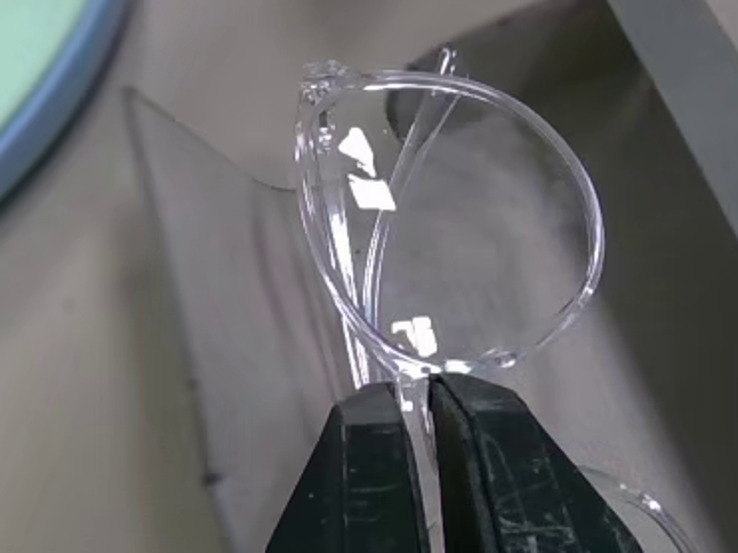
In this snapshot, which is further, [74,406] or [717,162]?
[74,406]

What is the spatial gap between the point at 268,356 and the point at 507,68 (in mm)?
69

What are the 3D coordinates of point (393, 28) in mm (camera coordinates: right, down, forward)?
(5, -53, 172)

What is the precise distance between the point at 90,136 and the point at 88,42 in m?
0.021

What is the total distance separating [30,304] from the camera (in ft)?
0.570

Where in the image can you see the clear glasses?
(465,244)

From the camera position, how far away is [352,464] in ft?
0.250

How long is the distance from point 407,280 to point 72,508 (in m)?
0.085

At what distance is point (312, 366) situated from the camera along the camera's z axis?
131mm

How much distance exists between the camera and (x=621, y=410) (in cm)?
13.2

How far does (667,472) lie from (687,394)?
13 millimetres

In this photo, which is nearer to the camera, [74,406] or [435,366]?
[435,366]

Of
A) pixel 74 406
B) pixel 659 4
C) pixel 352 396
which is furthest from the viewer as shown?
pixel 74 406

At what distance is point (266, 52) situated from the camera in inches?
7.06

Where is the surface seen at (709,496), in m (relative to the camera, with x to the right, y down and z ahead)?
(0.054, 0.035, 0.125)

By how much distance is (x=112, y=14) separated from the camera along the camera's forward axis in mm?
181

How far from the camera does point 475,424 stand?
0.267 ft

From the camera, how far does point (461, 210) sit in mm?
138
